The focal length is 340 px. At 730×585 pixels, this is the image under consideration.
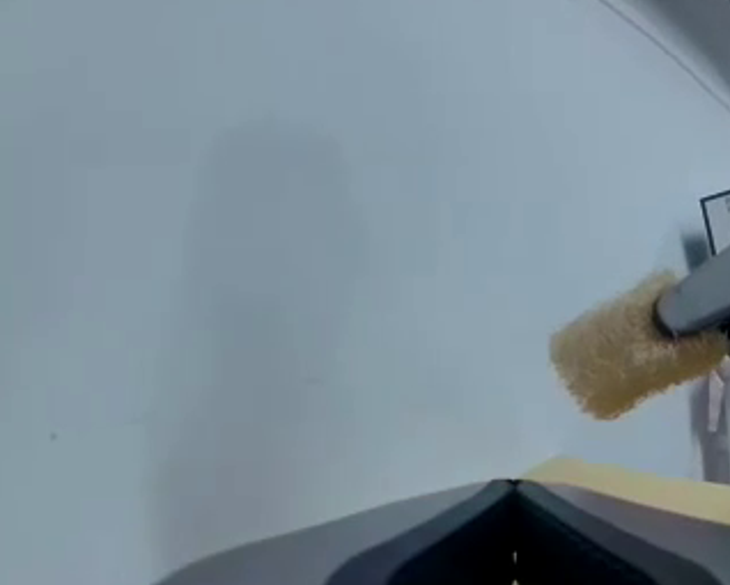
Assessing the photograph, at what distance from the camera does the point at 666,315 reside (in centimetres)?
13.0

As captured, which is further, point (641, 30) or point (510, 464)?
point (641, 30)

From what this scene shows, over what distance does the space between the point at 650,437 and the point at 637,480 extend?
0.429 metres

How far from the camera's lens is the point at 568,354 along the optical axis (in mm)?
170

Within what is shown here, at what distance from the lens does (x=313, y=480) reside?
0.435 meters

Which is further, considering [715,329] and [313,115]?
[313,115]

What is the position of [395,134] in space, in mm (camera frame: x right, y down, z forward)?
(38, -257, 551)

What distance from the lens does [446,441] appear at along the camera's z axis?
49.1 cm

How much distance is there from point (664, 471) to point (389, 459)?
80.6 centimetres

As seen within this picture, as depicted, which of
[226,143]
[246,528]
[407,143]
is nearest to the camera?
[246,528]

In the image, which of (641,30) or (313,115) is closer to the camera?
(313,115)

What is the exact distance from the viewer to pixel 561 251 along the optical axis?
617mm

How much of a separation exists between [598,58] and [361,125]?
870 mm

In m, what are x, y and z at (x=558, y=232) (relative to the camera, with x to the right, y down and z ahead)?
(0.385, -0.130, 0.623)

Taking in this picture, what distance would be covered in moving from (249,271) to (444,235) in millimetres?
290

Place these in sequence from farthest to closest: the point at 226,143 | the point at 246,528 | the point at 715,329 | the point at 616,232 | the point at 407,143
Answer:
the point at 616,232
the point at 407,143
the point at 226,143
the point at 246,528
the point at 715,329

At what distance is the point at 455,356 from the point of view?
1.705 ft

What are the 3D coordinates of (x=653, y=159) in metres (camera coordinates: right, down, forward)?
(0.871, -0.461, 0.802)

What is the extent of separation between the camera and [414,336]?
50.8 cm

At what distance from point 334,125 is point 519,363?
1.621 feet

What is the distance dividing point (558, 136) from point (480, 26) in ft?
1.028

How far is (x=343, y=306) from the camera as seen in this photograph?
48.8 centimetres

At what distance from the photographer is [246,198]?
47.6 centimetres
